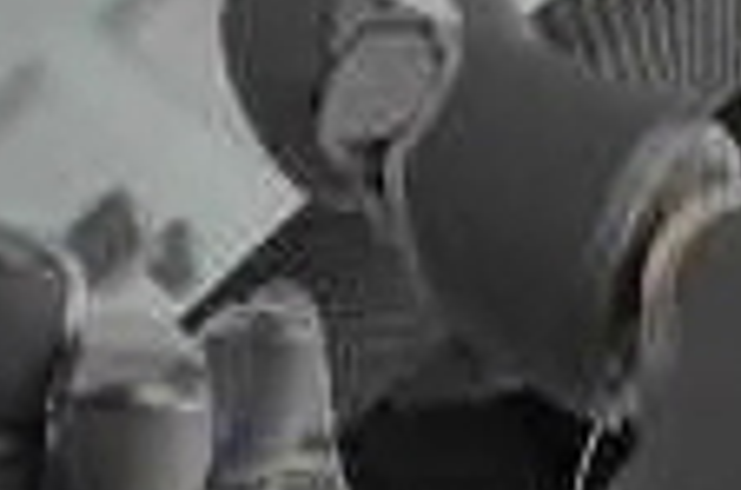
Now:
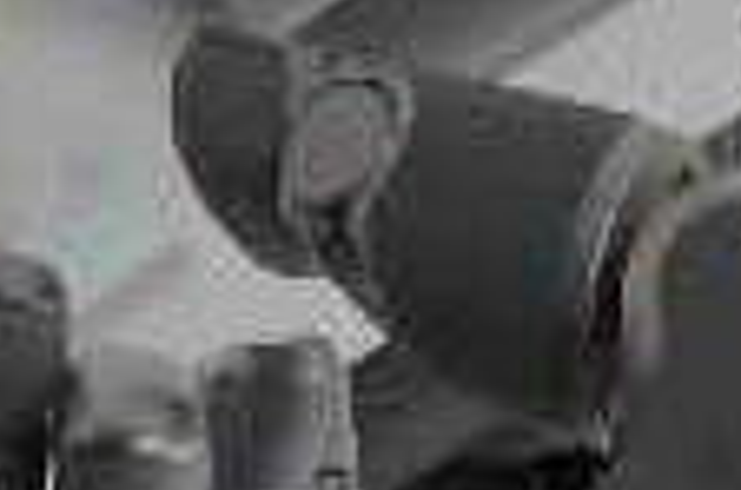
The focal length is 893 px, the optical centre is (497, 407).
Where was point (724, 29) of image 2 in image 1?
out of view
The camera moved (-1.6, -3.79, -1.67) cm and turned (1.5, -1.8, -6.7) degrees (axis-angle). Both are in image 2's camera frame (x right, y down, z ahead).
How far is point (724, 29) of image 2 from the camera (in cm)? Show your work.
Same point in image 1: out of view, so can't triangulate
Depth: about 25.8 cm
